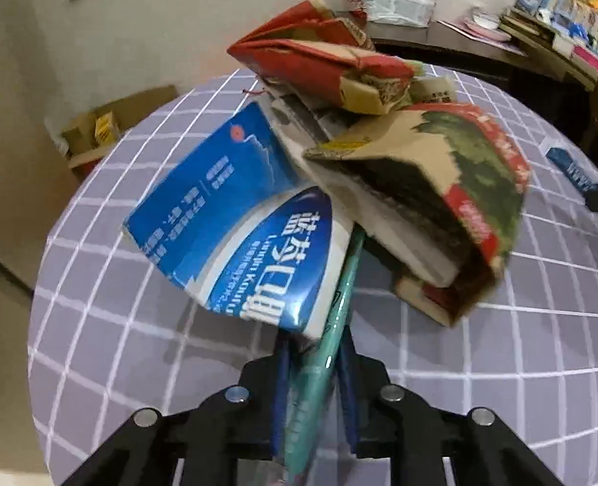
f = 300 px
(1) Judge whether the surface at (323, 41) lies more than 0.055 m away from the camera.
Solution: Yes
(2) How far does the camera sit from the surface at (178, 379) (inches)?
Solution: 4.6 in
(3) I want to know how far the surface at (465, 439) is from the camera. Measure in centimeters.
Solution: 5.6 cm
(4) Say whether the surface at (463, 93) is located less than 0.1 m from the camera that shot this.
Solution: No
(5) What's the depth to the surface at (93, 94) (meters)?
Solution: 0.911 m
